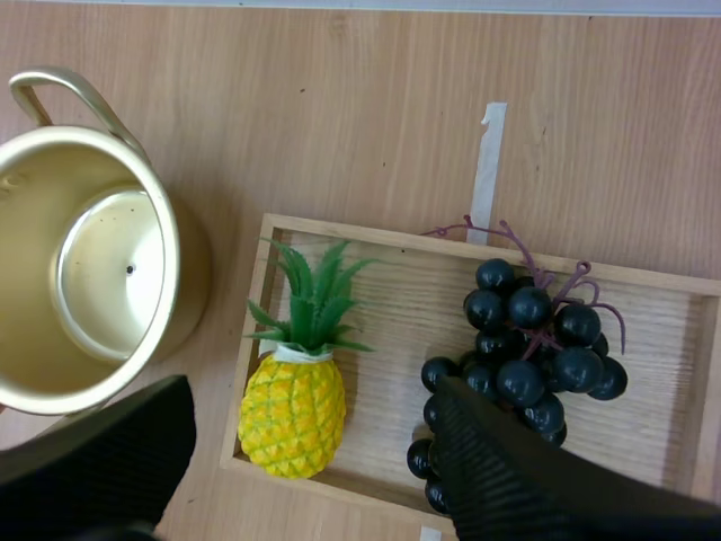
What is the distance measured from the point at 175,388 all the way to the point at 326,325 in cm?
12.6

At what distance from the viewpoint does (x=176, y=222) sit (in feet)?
0.775

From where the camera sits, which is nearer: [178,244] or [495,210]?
[178,244]

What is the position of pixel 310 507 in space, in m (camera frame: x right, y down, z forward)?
(-0.034, 0.150, 0.280)

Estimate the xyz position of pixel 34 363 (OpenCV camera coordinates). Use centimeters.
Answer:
(-21.2, 5.7, 27.8)

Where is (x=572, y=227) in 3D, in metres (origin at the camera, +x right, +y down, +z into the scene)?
(0.124, -0.028, 0.256)

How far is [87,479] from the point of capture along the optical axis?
0.239ft

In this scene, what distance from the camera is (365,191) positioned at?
28.5cm

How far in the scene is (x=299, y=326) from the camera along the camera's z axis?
8.96 inches

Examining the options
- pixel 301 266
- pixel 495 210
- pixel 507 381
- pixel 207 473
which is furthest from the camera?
pixel 207 473

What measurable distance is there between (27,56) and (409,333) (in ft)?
1.231

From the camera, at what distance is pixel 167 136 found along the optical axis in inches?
12.53

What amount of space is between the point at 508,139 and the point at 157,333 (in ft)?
0.763

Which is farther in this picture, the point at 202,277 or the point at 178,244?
the point at 202,277

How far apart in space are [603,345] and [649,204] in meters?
0.095

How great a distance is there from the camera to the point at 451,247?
0.247 m

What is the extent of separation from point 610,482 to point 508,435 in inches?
0.77

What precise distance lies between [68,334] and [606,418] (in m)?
0.358

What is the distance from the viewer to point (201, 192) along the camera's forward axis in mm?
310

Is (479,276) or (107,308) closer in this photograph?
(479,276)

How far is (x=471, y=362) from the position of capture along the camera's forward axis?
0.783ft

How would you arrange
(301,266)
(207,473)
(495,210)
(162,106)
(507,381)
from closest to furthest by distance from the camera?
(507,381), (301,266), (495,210), (207,473), (162,106)

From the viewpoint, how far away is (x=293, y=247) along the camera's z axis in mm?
284
